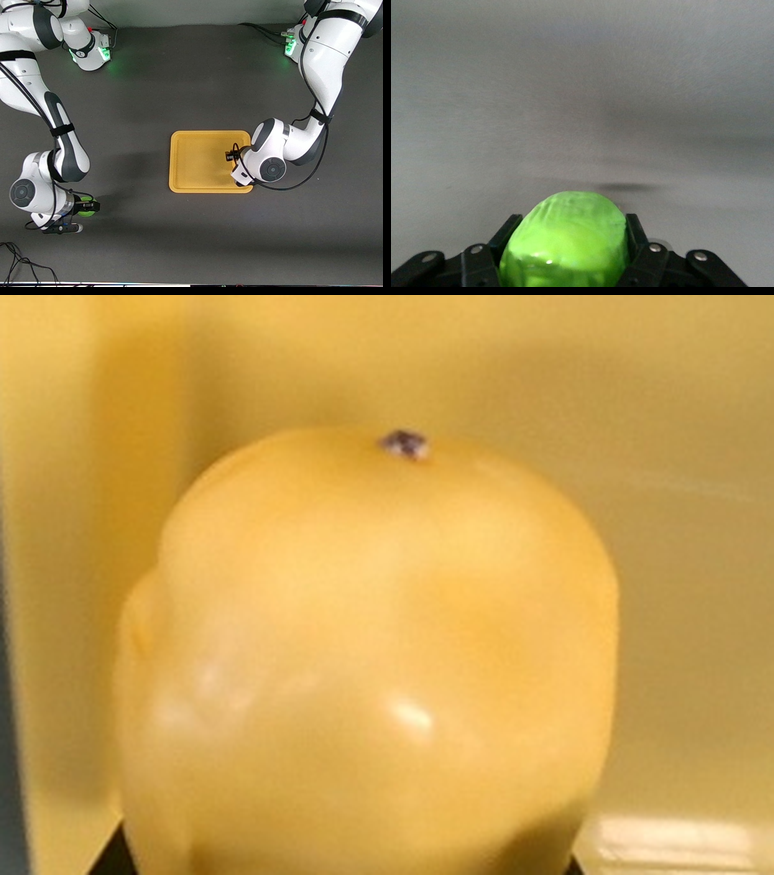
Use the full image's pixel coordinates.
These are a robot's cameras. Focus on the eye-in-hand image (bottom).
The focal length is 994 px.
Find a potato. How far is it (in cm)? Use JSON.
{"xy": [363, 735], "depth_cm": 10.1}
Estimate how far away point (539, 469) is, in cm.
17.6
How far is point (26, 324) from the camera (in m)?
0.13
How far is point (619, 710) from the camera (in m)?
0.21
